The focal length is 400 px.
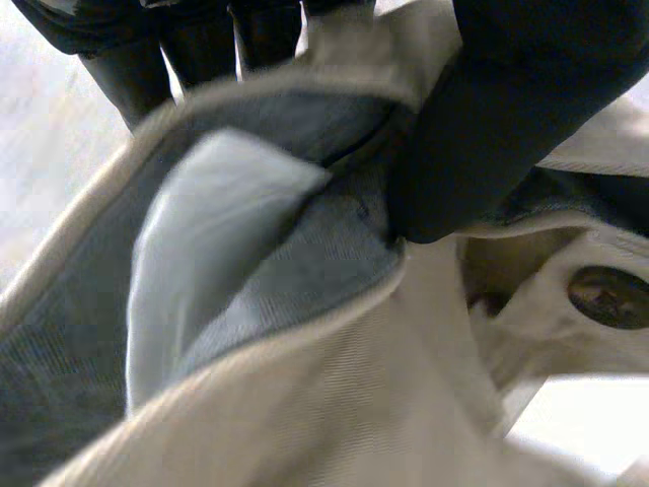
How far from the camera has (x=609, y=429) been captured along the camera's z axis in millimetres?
334

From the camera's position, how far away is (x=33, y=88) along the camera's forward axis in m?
0.567

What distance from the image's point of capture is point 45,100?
0.563 m

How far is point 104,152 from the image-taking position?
545 mm

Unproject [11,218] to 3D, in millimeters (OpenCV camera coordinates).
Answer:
(-427, -38, 536)

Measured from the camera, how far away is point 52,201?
21.14 inches

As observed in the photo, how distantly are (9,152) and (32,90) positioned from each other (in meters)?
0.096

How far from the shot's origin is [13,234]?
0.532 metres

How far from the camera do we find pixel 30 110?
1.844 feet

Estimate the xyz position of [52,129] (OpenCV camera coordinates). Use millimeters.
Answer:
(-384, -165, 555)

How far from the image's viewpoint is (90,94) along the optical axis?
55.9cm

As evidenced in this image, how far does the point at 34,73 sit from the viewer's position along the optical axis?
0.571 meters

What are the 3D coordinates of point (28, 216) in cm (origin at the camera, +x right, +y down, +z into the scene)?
(-40.3, -4.1, 53.5)
